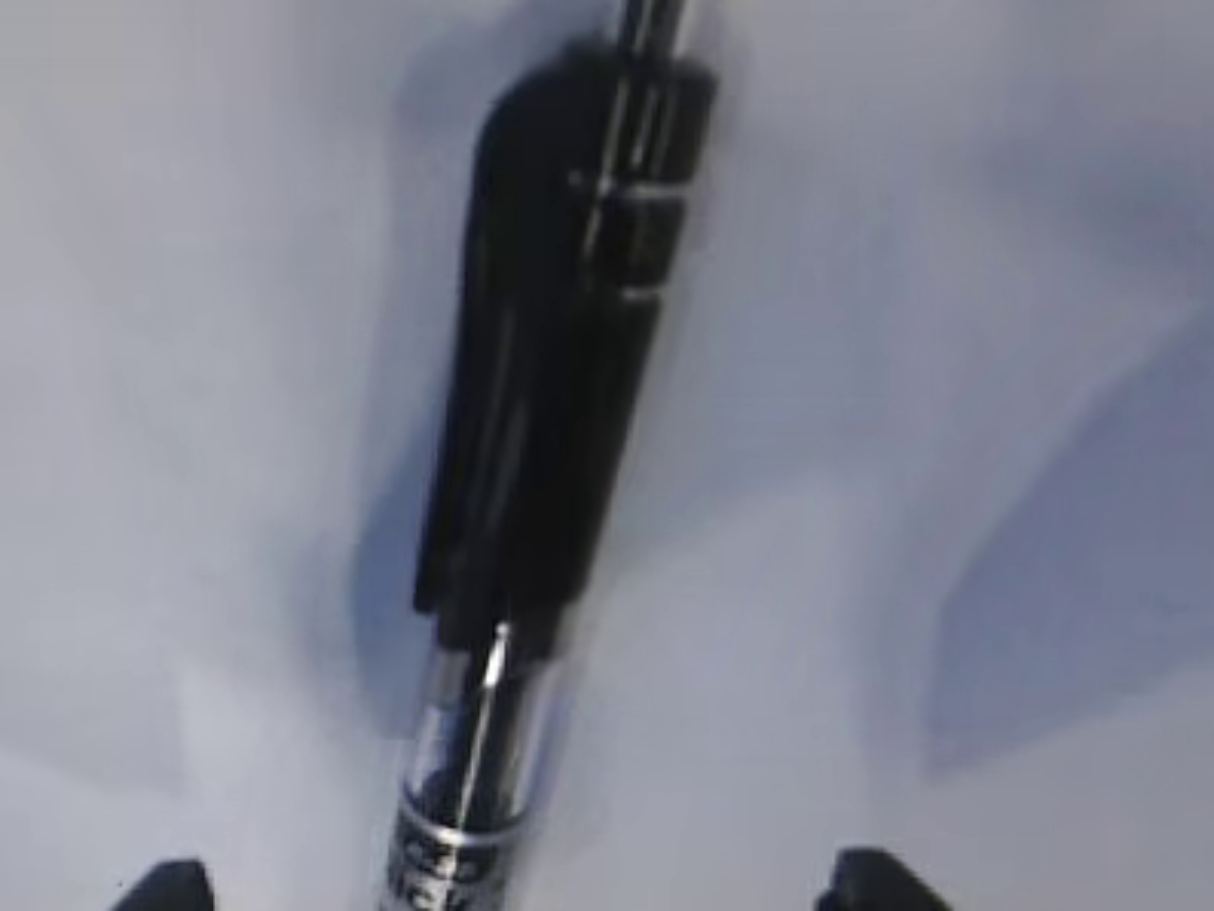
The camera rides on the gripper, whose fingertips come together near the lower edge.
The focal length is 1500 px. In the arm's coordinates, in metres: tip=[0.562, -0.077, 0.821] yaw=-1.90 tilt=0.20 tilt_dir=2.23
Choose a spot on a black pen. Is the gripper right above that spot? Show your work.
Black pen: pixel (512, 615)
Going straight down, the gripper lands at: (518, 789)
Gap right in the picture ≈ -0.001 m
Gap up in the picture ≈ 0.018 m
Picture right, in the arm's axes = (cos(yaw), sin(yaw)) = (cos(-1.90), sin(-1.90)) = (-0.323, -0.946)
Picture up, in the arm's axes = (-sin(yaw), cos(yaw)) = (0.946, -0.323)
Move = gap right * picture right + gap up * picture up = -0.001 * (-0.323, -0.946) + 0.018 * (0.946, -0.323) = (0.017, -0.005) m
Target = tip + move = (0.562, -0.077) + (0.017, -0.005) = (0.579, -0.082) m
Length of the move = sqrt(0.017^2 + (-0.005)^2) = 0.018 m
Lined up (within 0.02 m)? 0.018 < 0.02, so yes
